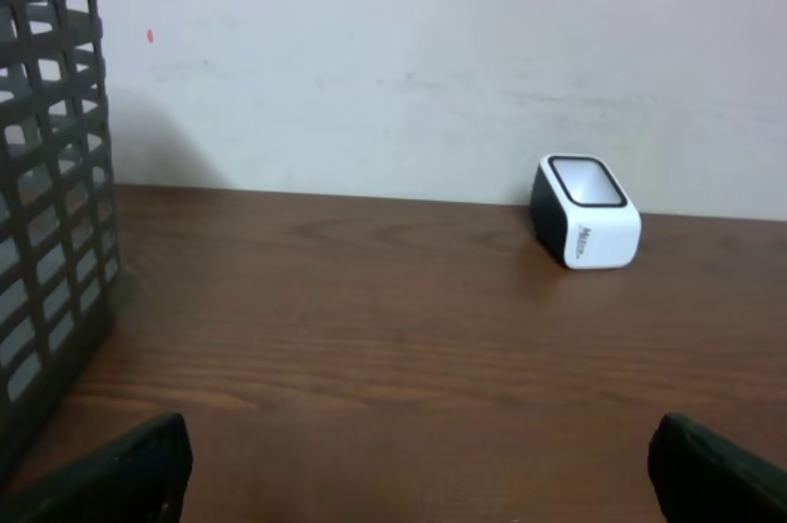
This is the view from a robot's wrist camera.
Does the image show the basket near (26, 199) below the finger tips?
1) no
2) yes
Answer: 1) no
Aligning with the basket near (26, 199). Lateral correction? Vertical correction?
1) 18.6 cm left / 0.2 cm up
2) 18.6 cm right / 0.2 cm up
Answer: 1) 18.6 cm left / 0.2 cm up
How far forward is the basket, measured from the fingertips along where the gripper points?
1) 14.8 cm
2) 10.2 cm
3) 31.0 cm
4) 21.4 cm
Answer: 1) 14.8 cm
